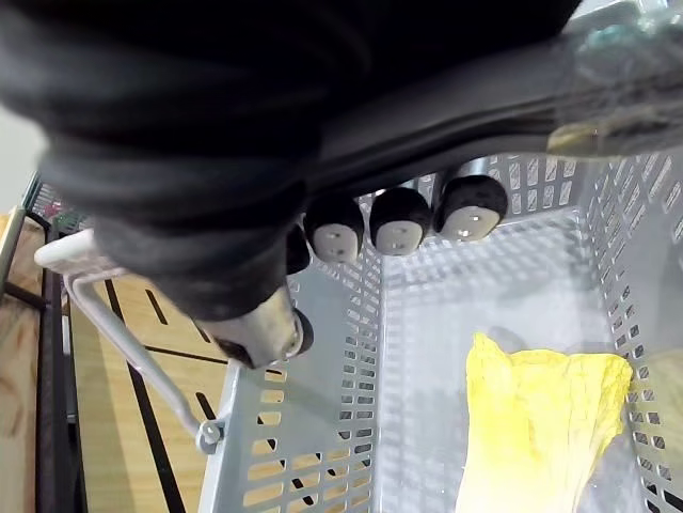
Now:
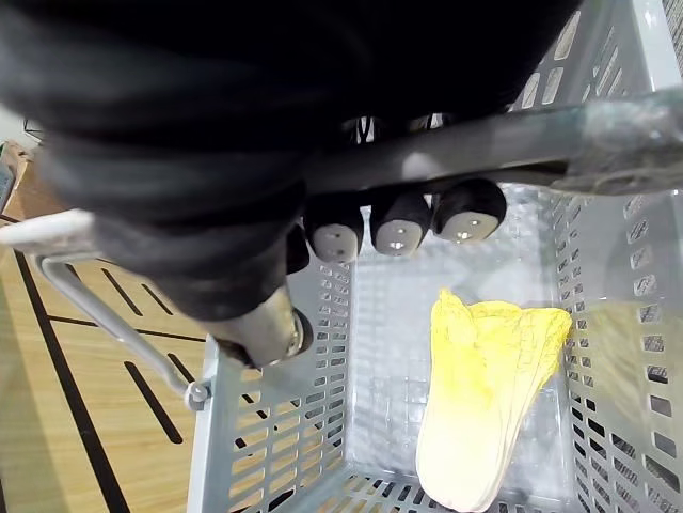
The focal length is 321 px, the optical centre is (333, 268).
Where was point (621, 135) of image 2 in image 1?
moved
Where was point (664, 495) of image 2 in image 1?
out of view
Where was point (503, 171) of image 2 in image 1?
on the gripper
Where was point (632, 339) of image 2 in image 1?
out of view
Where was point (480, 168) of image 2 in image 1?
on the gripper
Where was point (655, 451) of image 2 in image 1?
out of view
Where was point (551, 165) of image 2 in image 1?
on the gripper
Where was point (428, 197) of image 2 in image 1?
on the gripper
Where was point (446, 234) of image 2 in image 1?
on the gripper
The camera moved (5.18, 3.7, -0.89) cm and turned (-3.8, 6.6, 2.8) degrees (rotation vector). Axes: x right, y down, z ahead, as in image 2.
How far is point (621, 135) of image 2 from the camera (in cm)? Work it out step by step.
In image 1: it moved, so can't triangulate
Depth by eye ≈ 6.2 cm
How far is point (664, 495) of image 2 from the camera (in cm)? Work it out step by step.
In image 1: out of view, so can't triangulate
Depth by eye ≈ 13.3 cm
